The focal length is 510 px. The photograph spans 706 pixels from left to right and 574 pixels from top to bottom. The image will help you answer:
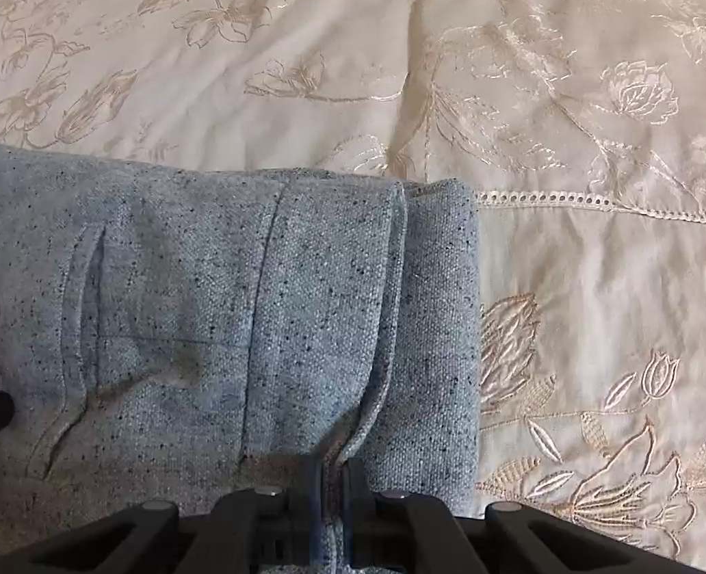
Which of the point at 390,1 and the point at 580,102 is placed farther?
the point at 390,1

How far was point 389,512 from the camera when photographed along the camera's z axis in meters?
0.097

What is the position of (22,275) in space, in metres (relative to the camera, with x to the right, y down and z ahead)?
(-0.150, -0.010, 0.200)

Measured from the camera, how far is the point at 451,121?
245 mm

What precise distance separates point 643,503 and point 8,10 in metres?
0.691

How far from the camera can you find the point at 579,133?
0.775 ft

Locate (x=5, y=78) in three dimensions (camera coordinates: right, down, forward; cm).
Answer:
(-29.6, -19.4, 34.4)

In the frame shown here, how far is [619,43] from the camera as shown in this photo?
26.9 cm

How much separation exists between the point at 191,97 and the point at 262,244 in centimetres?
14.8

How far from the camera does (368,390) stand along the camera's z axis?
0.535 ft

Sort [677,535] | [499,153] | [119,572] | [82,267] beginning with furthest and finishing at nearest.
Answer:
[499,153], [82,267], [677,535], [119,572]

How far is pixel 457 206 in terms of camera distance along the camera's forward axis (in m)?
0.194

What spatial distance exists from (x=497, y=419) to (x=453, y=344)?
35mm

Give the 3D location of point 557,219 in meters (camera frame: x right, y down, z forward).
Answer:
(0.091, -0.032, 0.214)

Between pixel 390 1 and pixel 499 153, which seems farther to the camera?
pixel 390 1

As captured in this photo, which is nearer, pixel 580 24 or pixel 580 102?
pixel 580 102

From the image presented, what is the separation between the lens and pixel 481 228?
21.6cm

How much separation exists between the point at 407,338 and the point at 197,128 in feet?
0.574

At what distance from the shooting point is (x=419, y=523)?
8.5cm

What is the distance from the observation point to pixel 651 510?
0.154m

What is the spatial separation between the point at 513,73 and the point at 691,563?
25.2cm

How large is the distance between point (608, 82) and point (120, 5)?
0.372 meters

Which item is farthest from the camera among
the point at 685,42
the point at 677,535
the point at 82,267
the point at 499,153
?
the point at 685,42
